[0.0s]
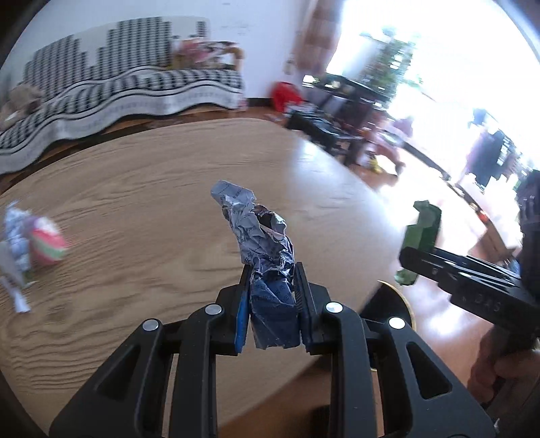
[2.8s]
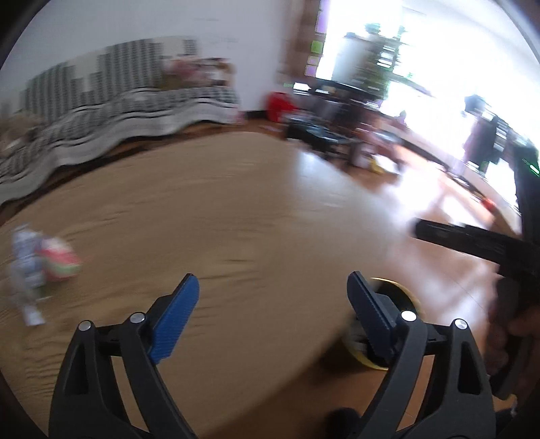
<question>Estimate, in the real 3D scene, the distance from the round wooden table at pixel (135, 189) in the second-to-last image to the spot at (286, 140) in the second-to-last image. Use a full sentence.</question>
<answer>The direct distance between the round wooden table at pixel (135, 189) in the second-to-last image and the spot at (286, 140) in the second-to-last image works out to 366 millimeters.</answer>
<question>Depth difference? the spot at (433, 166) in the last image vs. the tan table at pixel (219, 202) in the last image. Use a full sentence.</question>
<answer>From the camera, the spot at (433, 166) in the last image is more distant than the tan table at pixel (219, 202) in the last image by 2044 millimeters.</answer>
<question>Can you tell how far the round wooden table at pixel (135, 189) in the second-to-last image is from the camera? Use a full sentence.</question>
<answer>The round wooden table at pixel (135, 189) in the second-to-last image lies at roughly 272 millimeters from the camera.</answer>
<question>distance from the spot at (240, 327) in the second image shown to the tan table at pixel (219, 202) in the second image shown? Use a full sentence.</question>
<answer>Going straight from the spot at (240, 327) in the second image shown to the tan table at pixel (219, 202) in the second image shown covers 202 millimeters.</answer>
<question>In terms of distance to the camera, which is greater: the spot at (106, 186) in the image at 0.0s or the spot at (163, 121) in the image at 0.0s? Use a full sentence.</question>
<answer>Of the pair the spot at (106, 186) in the image at 0.0s and the spot at (163, 121) in the image at 0.0s, the one farther out is the spot at (163, 121) in the image at 0.0s.</answer>
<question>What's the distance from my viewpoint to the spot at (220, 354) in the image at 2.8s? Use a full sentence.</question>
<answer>The spot at (220, 354) in the image at 2.8s sits 164 millimeters from the camera.</answer>
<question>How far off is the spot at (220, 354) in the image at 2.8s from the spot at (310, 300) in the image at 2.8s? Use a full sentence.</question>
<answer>Taking depth into account, the spot at (310, 300) in the image at 2.8s and the spot at (220, 354) in the image at 2.8s are 116 millimeters apart.</answer>
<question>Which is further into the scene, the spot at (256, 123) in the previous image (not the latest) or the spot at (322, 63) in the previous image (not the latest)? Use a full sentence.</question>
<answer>Of the spot at (256, 123) in the previous image (not the latest) and the spot at (322, 63) in the previous image (not the latest), the more distant from the viewpoint is the spot at (322, 63) in the previous image (not the latest).</answer>
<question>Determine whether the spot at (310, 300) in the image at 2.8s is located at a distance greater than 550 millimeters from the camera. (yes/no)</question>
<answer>No</answer>
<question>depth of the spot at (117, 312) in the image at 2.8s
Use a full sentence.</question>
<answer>Measured from the camera, the spot at (117, 312) in the image at 2.8s is 167 millimeters away.</answer>
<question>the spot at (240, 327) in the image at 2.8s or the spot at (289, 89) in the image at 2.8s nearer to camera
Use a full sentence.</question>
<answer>Comparing the spot at (240, 327) in the image at 2.8s with the spot at (289, 89) in the image at 2.8s, the nearer to the camera is the spot at (240, 327) in the image at 2.8s.</answer>
